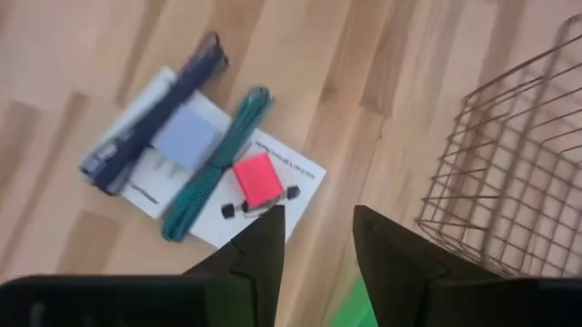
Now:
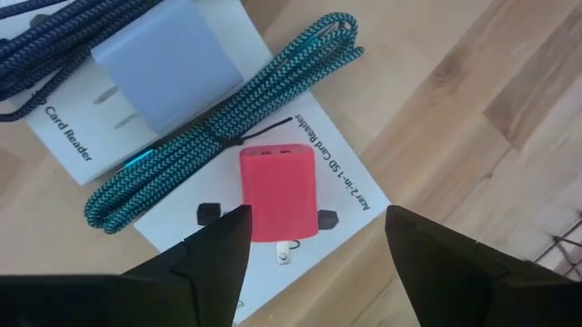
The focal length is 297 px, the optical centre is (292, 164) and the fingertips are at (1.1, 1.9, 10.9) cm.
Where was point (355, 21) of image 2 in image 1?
[266, 87]
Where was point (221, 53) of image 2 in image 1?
[208, 123]
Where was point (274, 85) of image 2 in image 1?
[237, 131]
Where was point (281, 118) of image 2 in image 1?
[247, 146]
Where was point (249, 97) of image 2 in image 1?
[228, 141]
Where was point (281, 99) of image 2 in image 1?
[244, 136]
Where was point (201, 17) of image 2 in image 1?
[195, 112]
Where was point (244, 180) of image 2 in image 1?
[241, 184]
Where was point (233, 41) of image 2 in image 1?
[210, 118]
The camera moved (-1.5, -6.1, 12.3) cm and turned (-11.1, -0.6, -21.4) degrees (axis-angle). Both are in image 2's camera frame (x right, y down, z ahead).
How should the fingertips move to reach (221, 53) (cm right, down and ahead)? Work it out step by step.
In image 1: (208, 123)
Lens distortion: small
With the camera's turn undone = (208, 123) rotated by (11.1, 0.6, 21.4) degrees = (239, 34)
Disparity in y = 34 − 53 = -19 px
Pixels from centre = 34 − 164 = -130 px
Depth = (focal length × move down − pixels from centre × move ahead) / disparity = (297 × (-6.1) − (-130) × 12.3) / (-19) = (-1811.7 − (-1599)) / (-19) = -212.7 / (-19) = 11.2 cm
Right of the camera = (x − centre x) × depth / focal length = (221 − 292) × 11.2 / 297 = -2.7 cm
Down from the camera = (y − centre y) × depth / focal length = (53 − 164) × 11.2 / 297 = -4.2 cm
From the fingertips = (right, down, depth) − fingertips = (-2.7, -4.2, 11.2) − (1.1, 1.9, 10.9) = (-3.8, -6.1, 0.3) cm
Between the fingers? no
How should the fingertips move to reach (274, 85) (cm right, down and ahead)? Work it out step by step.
In image 1: (237, 131)
Lens distortion: small
With the camera's turn undone = (237, 131) rotated by (11.1, 0.6, 21.4) degrees = (265, 54)
Disparity in y = 54 − 85 = -31 px
Pixels from centre = 54 − 164 = -110 px
Depth = (focal length × move down − pixels from centre × move ahead) / disparity = (297 × (-6.1) − (-110) × 12.3) / (-31) = (-1811.7 − (-1353)) / (-31) = -458.7 / (-31) = 14.8 cm
Right of the camera = (x − centre x) × depth / focal length = (274 − 292) × 14.8 / 297 = -0.9 cm
Down from the camera = (y − centre y) × depth / focal length = (85 − 164) × 14.8 / 297 = -3.9 cm
From the fingertips = (right, down, depth) − fingertips = (-0.9, -3.9, 14.8) − (1.1, 1.9, 10.9) = (-2.0, -5.8, 3.9) cm
Between the fingers? no
